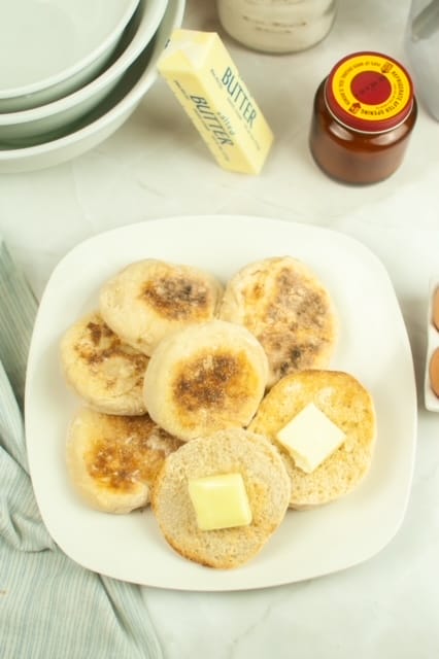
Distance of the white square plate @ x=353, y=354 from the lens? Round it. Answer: 35 inches
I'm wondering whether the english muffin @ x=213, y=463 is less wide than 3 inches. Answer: no
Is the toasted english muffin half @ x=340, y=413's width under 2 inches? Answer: no
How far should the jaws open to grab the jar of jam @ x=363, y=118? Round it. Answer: 3 inches
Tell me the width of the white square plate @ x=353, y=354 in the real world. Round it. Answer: 11 inches
